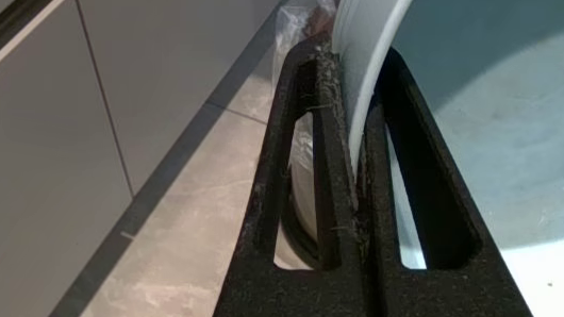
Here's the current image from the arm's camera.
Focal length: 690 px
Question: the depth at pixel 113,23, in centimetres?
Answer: 63.1 centimetres

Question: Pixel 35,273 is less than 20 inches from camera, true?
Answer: no

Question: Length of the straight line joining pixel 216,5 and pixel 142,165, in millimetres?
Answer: 210 millimetres

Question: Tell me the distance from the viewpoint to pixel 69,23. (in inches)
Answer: 22.4 inches

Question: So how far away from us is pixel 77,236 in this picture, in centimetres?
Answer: 71.2 centimetres

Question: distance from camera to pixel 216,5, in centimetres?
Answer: 82.4 centimetres

